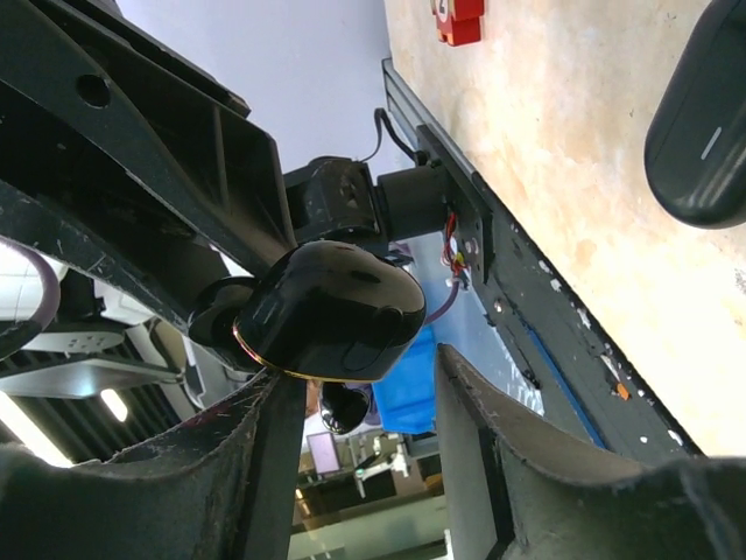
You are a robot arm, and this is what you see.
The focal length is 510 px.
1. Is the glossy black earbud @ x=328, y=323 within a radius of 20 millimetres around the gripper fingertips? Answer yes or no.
no
